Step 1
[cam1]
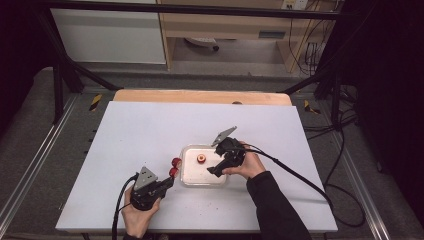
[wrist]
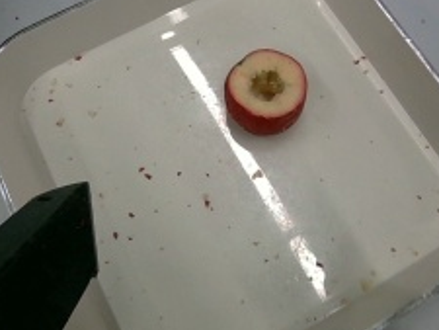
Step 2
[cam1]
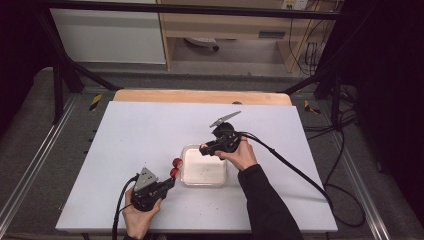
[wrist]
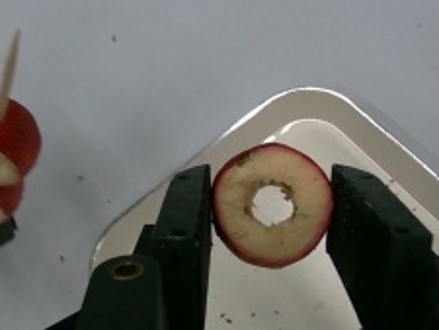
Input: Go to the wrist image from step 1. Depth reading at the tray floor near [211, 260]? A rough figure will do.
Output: 147 mm
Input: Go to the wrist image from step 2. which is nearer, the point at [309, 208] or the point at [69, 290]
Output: the point at [309, 208]
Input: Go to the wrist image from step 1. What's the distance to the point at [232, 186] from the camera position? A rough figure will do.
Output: 155 mm
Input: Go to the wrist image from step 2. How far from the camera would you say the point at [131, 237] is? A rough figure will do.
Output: 213 mm
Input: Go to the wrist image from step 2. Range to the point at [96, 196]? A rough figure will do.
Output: 236 mm
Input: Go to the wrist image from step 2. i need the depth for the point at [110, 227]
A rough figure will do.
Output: 205 mm
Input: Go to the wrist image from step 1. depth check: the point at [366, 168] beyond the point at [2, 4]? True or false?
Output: false
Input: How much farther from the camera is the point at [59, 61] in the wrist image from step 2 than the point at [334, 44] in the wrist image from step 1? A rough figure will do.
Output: 118 mm
